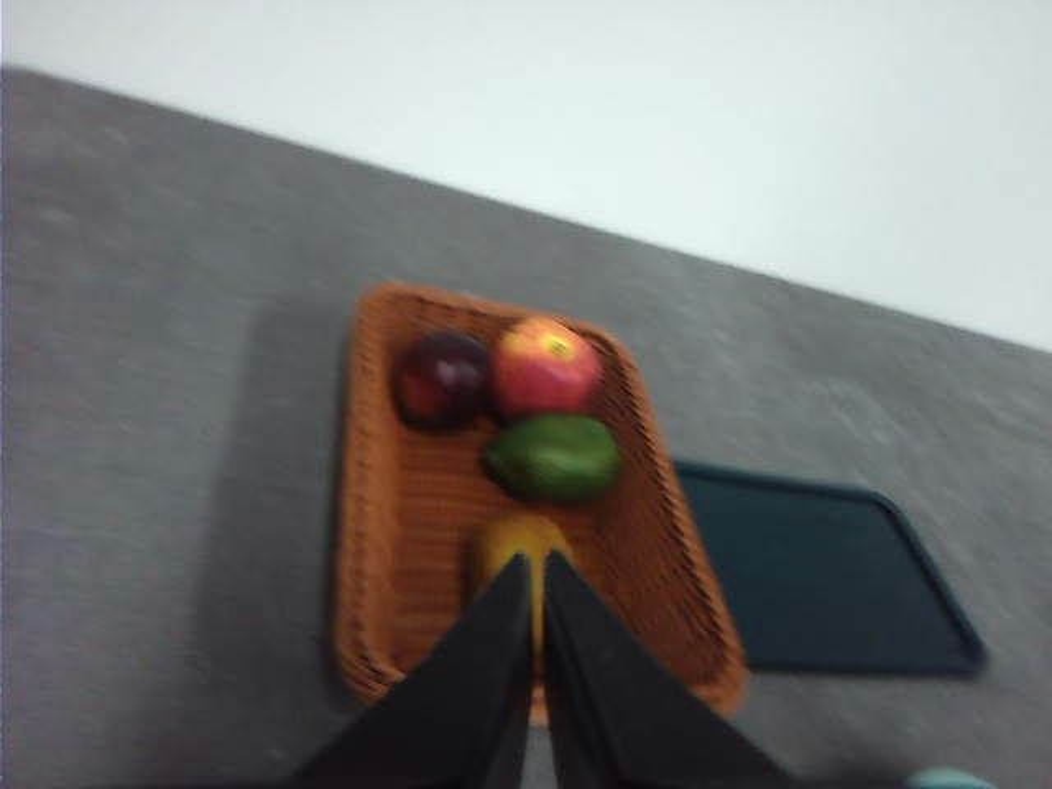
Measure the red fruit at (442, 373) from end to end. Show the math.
Real size: about 6.0 cm
Edges: (442, 331), (442, 428)
Size in the image = 428 - 331 = 97 px
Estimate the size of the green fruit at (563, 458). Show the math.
Real size: about 8.2 cm
Edges: (484, 458), (618, 458)
Size in the image = 618 - 484 = 134 px
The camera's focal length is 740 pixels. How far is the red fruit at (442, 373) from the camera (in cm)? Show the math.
Distance = focal length * real size / size in the image = 740 * 6.0 / 97 = 45.8 cm
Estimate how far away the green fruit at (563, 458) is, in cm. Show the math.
Distance = focal length * real size / size in the image = 740 * 8.2 / 134 = 45.3 cm
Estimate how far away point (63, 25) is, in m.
0.616
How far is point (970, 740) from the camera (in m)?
0.468
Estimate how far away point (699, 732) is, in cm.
7.4
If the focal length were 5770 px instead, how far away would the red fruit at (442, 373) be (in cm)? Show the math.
Distance = focal length * real size / size in the image = 5770 * 6.0 / 97 = 356.9 cm
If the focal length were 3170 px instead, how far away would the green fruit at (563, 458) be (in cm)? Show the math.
Distance = focal length * real size / size in the image = 3170 * 8.2 / 134 = 194.0 cm
